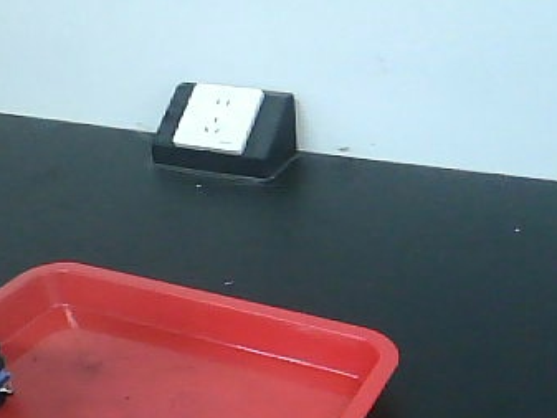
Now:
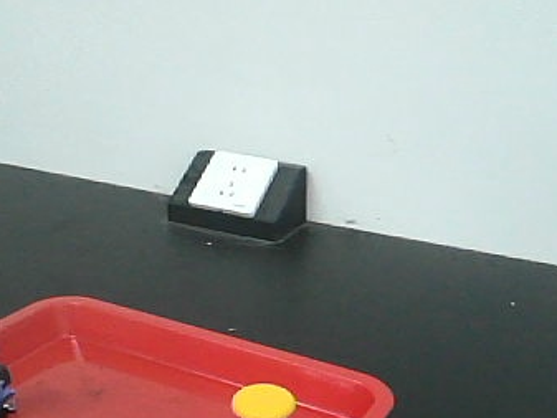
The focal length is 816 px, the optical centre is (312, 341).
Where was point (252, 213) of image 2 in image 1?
[239, 150]
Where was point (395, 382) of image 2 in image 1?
[399, 333]
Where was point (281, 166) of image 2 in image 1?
[267, 95]
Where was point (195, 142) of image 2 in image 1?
[173, 75]
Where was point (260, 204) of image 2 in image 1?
[247, 139]
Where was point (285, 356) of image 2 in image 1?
[283, 314]
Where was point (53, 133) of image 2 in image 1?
[24, 74]
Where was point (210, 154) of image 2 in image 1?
[191, 87]
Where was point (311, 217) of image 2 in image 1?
[302, 146]
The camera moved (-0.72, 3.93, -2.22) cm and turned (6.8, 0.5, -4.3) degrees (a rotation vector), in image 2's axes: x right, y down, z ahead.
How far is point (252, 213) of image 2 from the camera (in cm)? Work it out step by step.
Same point in image 1: (239, 150)
Lens distortion: small
With the camera's turn undone = (239, 150) rotated by (-6.8, -0.5, 4.3) degrees = (244, 245)
Shift in y = 245 − 213 = 32 px
Pixels from centre = 245 − 341 = -96 px
Depth = (focal length × move down − pixels from centre × move ahead) ÷ shift = (816 × 3.93 − (-96) × (-2.22)) ÷ 32 = (3206.88 − 213.12) ÷ 32 = 2993.76 ÷ 32 = 93.6 cm
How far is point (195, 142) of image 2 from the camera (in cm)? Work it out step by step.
Same point in image 1: (173, 75)
Lens distortion: small
With the camera's turn undone = (173, 75) rotated by (-6.8, -0.5, 4.3) degrees = (186, 169)
Shift in y = 169 − 142 = 27 px
Pixels from centre = 169 − 341 = -172 px
Depth = (focal length × move down − pixels from centre × move ahead) ÷ shift = (816 × 3.93 − (-172) × (-2.22)) ÷ 27 = (3206.88 − 381.84) ÷ 27 = 2825.04 ÷ 27 = 104.6 cm
